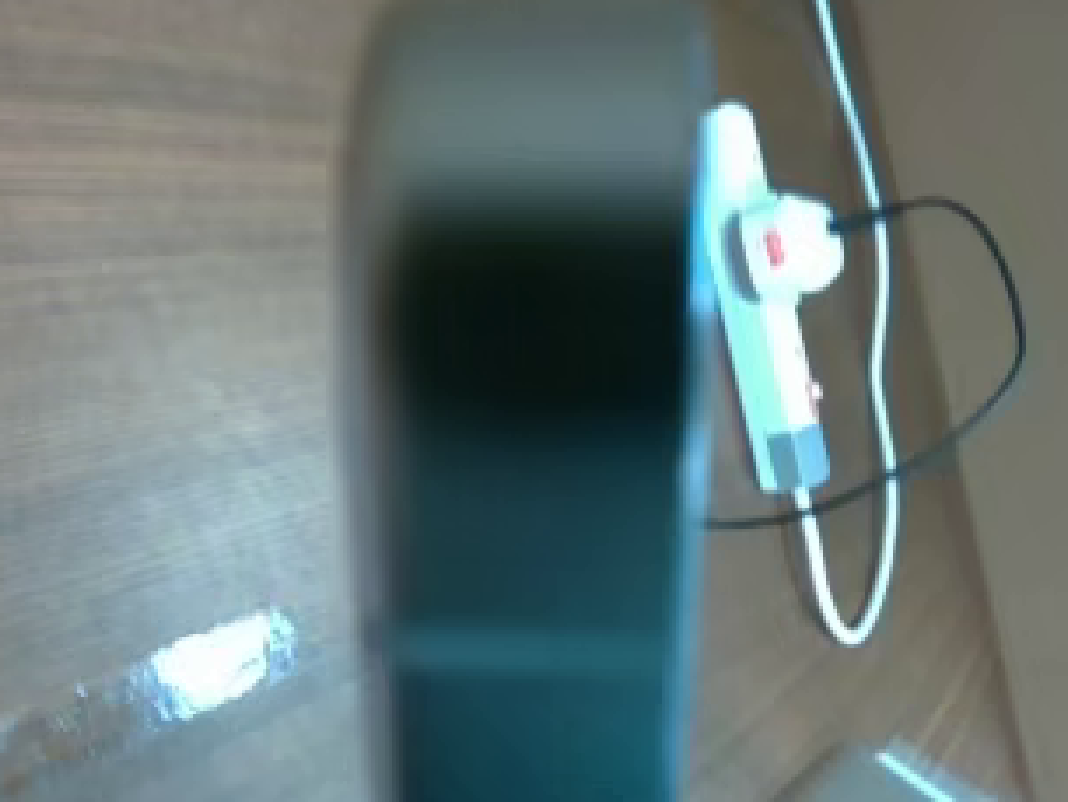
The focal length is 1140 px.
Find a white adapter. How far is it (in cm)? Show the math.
Location: (772, 243)
Edges: (742, 106), (826, 482)
Span in the image = √((826 − 742)² + (482 − 106)²) = 385 px
True span ≈ 20.3 cm
Depth = focal length × true span / span in the image = 1140 × 20.3 / 385 = 60.1 cm
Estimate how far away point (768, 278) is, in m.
0.562
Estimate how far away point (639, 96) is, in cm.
4.4
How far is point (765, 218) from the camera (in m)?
0.558
